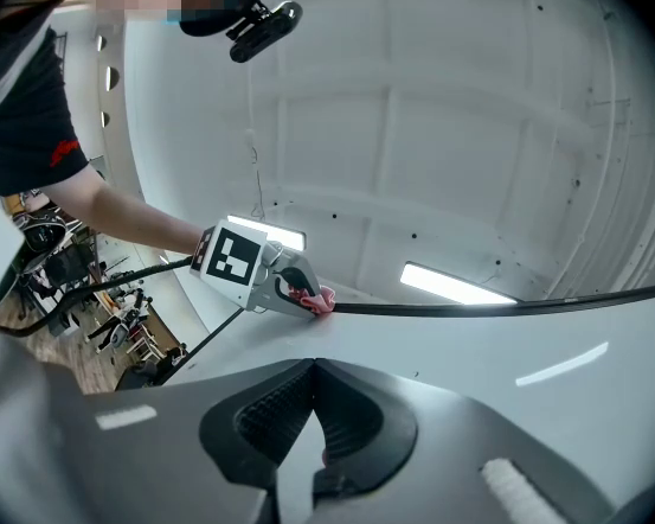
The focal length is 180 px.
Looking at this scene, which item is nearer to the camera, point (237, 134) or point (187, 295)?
point (237, 134)

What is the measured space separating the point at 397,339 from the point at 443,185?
2107 mm

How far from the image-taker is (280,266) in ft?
0.82

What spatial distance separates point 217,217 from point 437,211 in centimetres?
366.7

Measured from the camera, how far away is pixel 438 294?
4.374 ft

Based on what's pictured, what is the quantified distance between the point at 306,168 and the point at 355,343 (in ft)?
8.32

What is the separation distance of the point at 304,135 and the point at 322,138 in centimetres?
26.7

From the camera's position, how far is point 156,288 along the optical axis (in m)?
5.04

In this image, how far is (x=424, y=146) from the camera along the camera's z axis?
1.60 m

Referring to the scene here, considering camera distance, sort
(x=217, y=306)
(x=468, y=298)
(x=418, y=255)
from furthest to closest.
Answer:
(x=217, y=306)
(x=418, y=255)
(x=468, y=298)

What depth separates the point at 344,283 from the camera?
2.87m

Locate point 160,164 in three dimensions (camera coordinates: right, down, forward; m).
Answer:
(-2.594, -1.599, 1.954)

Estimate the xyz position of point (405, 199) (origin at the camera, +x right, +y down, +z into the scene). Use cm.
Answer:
(90.4, -71.9, 194.5)

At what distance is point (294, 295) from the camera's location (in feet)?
0.93

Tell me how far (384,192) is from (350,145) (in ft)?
2.30

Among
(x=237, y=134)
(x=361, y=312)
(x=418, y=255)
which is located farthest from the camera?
(x=237, y=134)

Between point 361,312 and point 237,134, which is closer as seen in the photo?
point 361,312

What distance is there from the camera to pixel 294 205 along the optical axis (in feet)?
8.66

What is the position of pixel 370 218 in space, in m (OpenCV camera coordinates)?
(0.544, -0.550, 2.231)

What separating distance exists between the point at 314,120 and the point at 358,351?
2.60 m

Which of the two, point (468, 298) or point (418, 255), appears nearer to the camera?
point (468, 298)

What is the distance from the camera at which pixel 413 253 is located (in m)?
2.16

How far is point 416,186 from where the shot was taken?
183.1 cm
